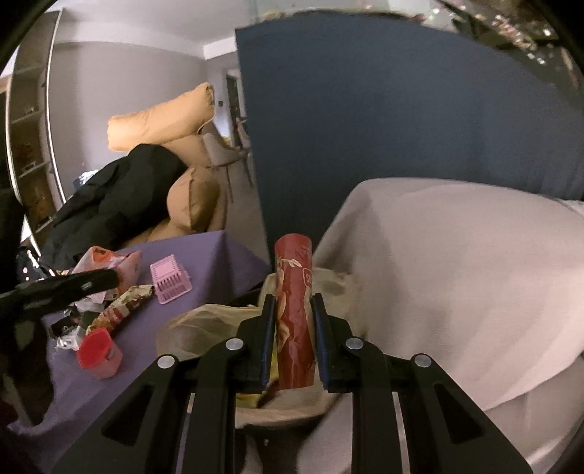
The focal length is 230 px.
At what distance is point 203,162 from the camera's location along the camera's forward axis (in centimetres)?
90.2

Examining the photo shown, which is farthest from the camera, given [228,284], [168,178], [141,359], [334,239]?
[168,178]

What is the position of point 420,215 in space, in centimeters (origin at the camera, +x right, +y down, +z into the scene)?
(10.8, -2.6, 16.8)

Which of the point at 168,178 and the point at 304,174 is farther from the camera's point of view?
the point at 168,178

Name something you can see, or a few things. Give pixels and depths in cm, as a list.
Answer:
- crumpled red snack tube (295,314): 10.3 cm
- bag-lined bin (204,321): 26.2 cm

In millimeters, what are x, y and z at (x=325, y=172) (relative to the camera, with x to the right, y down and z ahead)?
(49, -112, 329)

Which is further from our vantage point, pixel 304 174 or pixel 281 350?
pixel 304 174

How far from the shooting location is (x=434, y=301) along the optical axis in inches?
4.09

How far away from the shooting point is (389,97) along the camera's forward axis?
9.81 inches

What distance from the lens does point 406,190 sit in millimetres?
217

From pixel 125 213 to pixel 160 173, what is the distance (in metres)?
0.208

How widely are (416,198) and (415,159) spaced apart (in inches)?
5.63

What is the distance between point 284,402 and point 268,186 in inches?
12.05

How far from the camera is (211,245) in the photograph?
427 mm

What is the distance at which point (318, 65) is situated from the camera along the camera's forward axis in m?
0.241

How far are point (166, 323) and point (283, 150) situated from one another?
0.292 metres

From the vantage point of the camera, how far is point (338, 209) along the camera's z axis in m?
0.358

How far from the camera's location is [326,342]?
80 millimetres
